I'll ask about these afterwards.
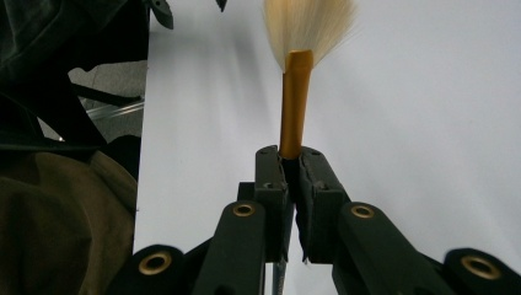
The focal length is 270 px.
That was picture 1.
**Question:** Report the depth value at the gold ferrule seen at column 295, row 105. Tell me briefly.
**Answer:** 8.5 cm.

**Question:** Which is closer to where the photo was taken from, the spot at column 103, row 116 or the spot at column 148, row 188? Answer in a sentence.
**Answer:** That's the spot at column 148, row 188.

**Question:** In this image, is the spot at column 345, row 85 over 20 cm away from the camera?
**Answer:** yep

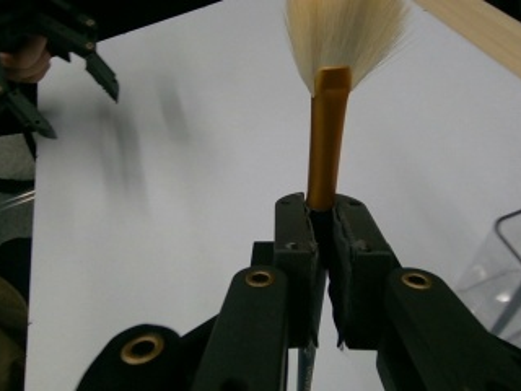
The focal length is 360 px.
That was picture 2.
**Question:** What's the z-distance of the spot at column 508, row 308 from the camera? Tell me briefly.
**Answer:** 16.8 cm or so.

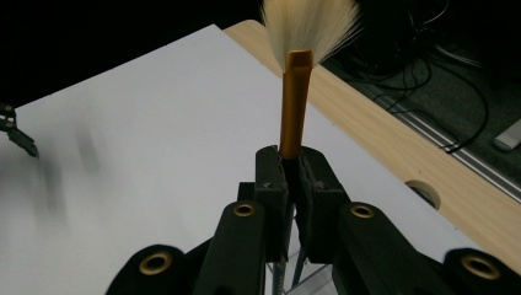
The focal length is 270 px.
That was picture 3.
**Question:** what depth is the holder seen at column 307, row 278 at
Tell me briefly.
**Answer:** Close to 27.5 cm.

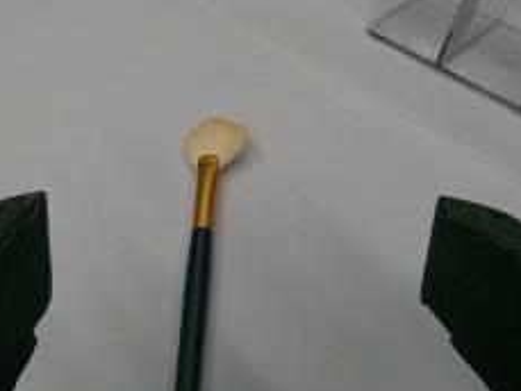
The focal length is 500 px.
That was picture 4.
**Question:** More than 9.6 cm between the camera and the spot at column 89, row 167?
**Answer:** yep

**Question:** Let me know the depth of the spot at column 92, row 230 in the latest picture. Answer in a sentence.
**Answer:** The depth is 17.3 cm.

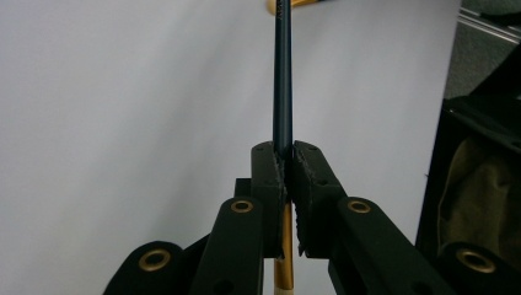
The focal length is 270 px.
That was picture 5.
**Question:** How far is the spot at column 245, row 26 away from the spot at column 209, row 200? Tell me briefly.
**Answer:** Around 17.7 cm.

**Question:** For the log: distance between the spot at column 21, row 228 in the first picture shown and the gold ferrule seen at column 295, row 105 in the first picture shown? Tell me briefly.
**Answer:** ~34.4 cm

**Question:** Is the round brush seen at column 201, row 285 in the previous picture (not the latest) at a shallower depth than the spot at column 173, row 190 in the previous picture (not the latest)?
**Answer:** yep

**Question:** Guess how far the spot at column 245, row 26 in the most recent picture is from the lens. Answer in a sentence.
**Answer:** That's 27.0 cm.

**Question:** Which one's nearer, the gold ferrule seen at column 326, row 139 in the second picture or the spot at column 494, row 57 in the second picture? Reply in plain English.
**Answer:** Looks like the gold ferrule seen at column 326, row 139 in the second picture.

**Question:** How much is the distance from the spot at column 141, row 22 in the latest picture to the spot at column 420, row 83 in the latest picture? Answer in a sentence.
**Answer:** That's roughly 28.5 cm.

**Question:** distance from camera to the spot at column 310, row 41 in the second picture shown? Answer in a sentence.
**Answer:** That's 7.7 cm.

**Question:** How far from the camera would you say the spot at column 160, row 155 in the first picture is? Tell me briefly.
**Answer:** Around 27.2 cm.

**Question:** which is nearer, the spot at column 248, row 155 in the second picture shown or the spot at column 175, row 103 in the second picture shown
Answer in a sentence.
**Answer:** The spot at column 248, row 155 in the second picture shown is in front.

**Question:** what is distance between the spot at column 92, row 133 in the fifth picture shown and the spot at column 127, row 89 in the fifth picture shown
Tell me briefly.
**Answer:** Best guess: 4.7 cm.

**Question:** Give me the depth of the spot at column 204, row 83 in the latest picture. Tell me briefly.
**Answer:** 24.6 cm.

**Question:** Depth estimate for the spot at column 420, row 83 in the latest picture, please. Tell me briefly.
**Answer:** About 26.5 cm from the camera.

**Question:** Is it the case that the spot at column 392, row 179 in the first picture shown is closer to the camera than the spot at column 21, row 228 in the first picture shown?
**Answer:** yep

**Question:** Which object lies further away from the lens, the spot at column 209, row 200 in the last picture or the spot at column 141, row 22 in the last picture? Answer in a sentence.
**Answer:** The spot at column 141, row 22 in the last picture sits farther back.

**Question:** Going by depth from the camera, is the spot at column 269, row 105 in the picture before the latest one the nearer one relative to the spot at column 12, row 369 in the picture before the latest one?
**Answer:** nope

